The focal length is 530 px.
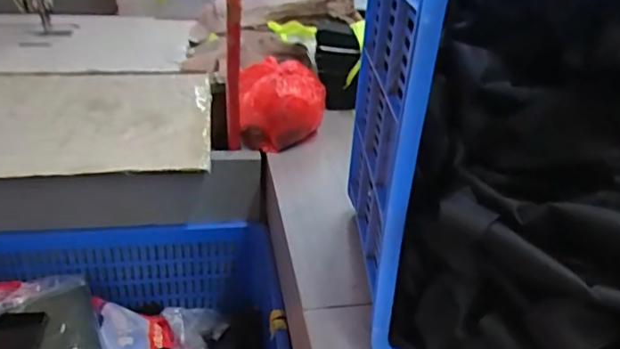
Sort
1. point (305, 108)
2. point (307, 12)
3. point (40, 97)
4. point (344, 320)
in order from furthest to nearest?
point (307, 12), point (40, 97), point (305, 108), point (344, 320)

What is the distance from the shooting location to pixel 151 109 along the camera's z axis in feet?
3.46

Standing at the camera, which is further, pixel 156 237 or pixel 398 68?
pixel 156 237

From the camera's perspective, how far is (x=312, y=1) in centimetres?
150.2

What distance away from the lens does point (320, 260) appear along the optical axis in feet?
2.32

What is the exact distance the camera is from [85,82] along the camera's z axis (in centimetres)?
114.0

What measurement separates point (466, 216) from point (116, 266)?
0.75 meters

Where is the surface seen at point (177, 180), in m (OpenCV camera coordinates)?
(-0.218, 0.010, 0.875)

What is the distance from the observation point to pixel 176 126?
3.262 ft

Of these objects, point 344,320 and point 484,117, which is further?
point 344,320

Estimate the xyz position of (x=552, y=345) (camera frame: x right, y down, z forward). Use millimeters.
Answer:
(187, 132, 411)

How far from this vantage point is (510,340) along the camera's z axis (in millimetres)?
443

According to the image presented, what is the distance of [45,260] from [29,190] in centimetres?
17.4

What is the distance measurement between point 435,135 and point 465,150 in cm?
3.5

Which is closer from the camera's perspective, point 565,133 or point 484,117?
point 565,133

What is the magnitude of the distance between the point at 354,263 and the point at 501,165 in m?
0.28

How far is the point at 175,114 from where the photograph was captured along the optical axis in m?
1.03

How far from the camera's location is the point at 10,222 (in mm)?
885

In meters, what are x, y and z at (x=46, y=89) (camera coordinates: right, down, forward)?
(-0.526, -0.170, 1.060)

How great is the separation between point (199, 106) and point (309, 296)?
536mm

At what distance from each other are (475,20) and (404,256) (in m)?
0.27

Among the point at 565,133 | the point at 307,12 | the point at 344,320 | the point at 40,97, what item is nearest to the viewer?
the point at 565,133

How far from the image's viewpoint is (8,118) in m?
0.97
